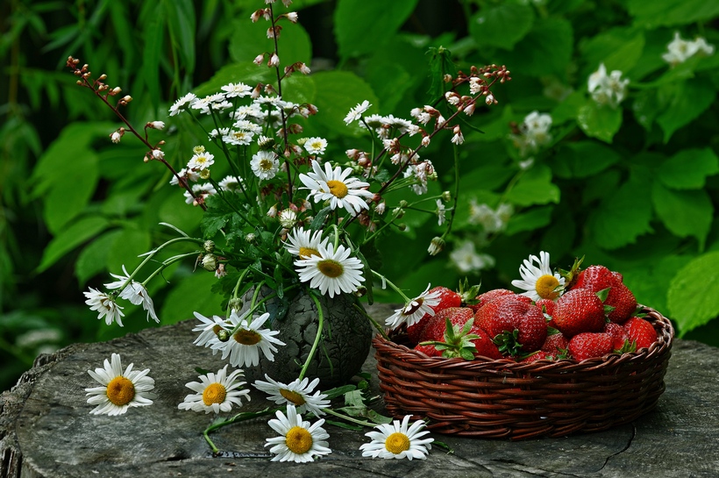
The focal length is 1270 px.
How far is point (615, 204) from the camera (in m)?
1.374
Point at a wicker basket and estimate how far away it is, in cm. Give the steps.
Position in the image: (523, 388)
Opposite edges: (383, 391), (662, 386)
Size in pixels = sqrt((662 - 383)^2 + (391 - 386)^2) = 279 px
Real size: about 19.2 cm
Distance = focal length * real size / size in pixels = 1270 * 19.2 / 279 = 87.4 cm
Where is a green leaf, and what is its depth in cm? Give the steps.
Position in the image: (260, 43)
Opposite edges: (230, 39), (311, 47)
Size in pixels = sqrt((311 - 230)^2 + (47 - 39)^2) = 81 px
Real size: about 7.8 cm
Distance = focal length * real size / size in pixels = 1270 * 7.8 / 81 = 122.3 cm
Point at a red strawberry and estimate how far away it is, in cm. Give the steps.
Position in the image: (514, 321)
Opposite edges: (481, 308), (545, 338)
Size in pixels = sqrt((545 - 481)^2 + (338 - 308)^2) = 71 px
Real size: about 4.9 cm
Distance = focal length * real size / size in pixels = 1270 * 4.9 / 71 = 87.6 cm
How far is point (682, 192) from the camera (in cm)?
135.6
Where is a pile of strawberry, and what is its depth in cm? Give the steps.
Position in the image: (537, 324)
Opposite edges: (407, 331), (649, 322)
Size in pixels = sqrt((649 - 407)^2 + (331 - 322)^2) = 242 px
Real size: about 17.1 cm
Distance = focal length * real size / size in pixels = 1270 * 17.1 / 242 = 89.7 cm
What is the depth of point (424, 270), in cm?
141.6
